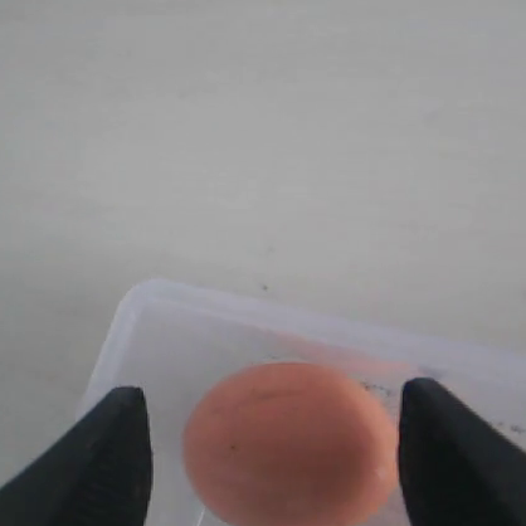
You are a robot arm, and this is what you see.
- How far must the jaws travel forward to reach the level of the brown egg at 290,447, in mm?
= 17
